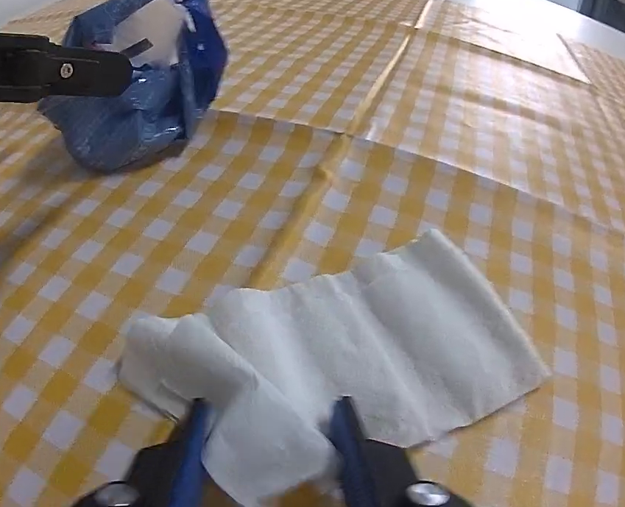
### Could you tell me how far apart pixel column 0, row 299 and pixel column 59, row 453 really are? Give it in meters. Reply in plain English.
About 0.077 metres, straight-line.

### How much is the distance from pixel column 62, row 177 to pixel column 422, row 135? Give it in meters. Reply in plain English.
Roughly 0.200 metres in a straight line.

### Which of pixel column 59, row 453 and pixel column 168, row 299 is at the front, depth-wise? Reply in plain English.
I'd say pixel column 59, row 453.

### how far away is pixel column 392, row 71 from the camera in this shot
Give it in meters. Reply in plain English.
Maybe 0.325 metres.

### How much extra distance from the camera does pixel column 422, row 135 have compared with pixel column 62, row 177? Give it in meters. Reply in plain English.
It's 0.043 metres farther away.

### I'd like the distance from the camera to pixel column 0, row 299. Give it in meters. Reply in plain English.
That's 0.150 metres.

